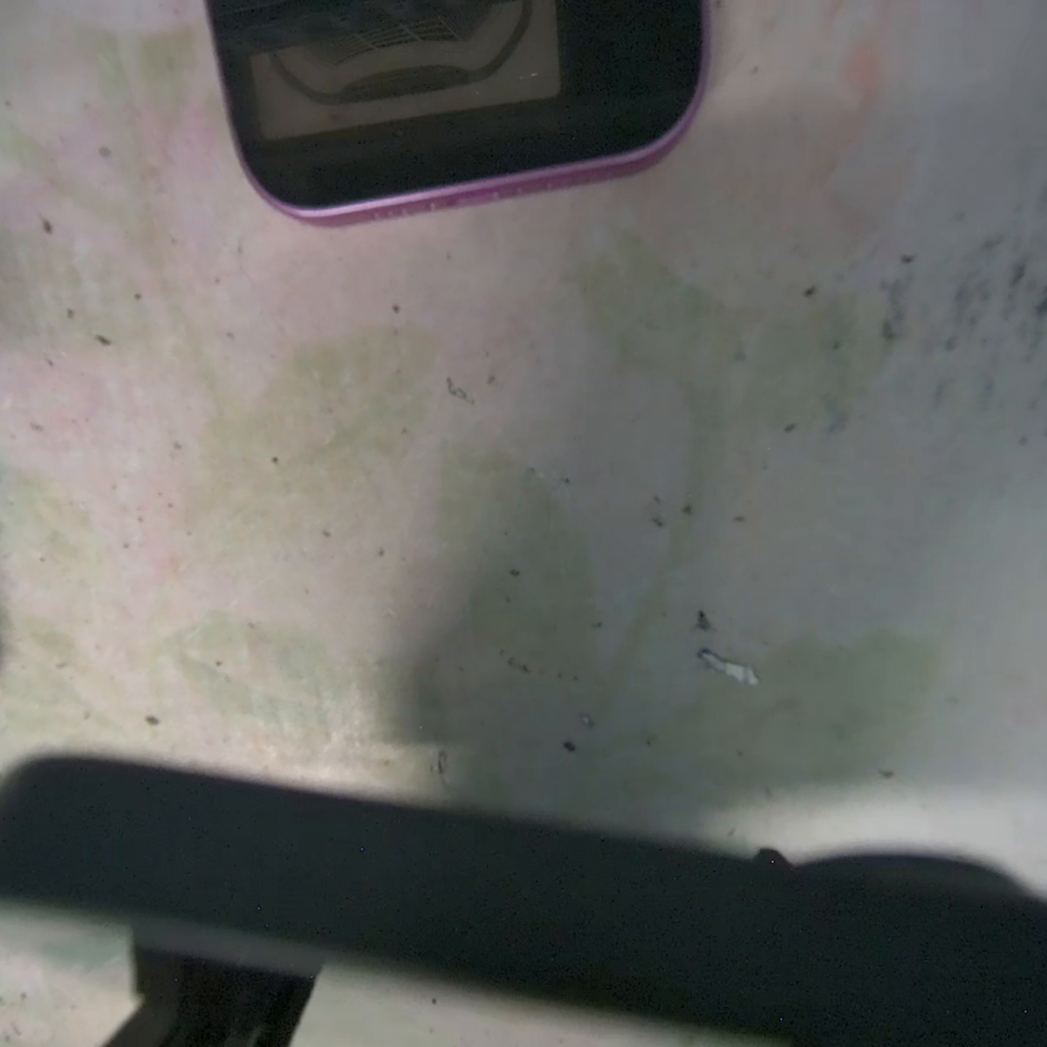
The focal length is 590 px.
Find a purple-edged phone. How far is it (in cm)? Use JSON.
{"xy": [400, 106], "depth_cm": 8.7}
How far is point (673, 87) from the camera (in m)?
0.083
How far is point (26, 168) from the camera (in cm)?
10.0
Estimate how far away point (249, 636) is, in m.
0.116
